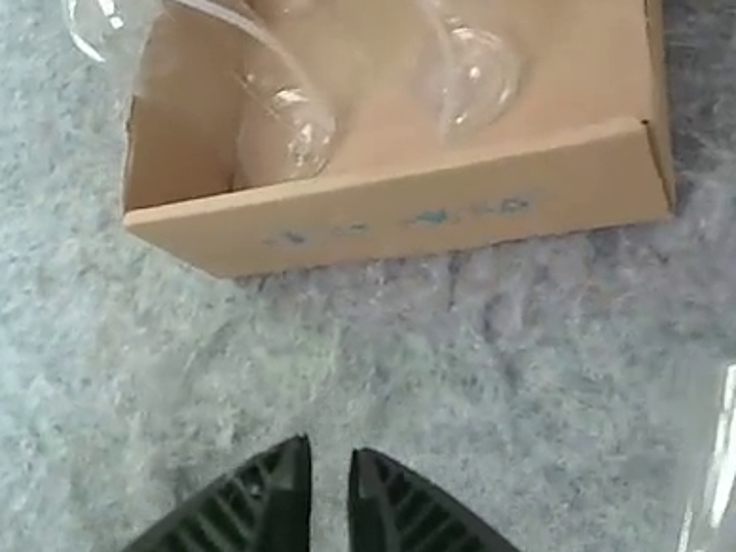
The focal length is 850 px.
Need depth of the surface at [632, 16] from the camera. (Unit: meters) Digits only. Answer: 0.266
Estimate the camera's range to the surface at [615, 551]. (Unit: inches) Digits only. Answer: 8.4
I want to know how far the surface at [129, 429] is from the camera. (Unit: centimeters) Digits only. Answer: 30.0
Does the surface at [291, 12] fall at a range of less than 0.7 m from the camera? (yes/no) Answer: yes
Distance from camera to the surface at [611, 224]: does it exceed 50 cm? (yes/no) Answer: no
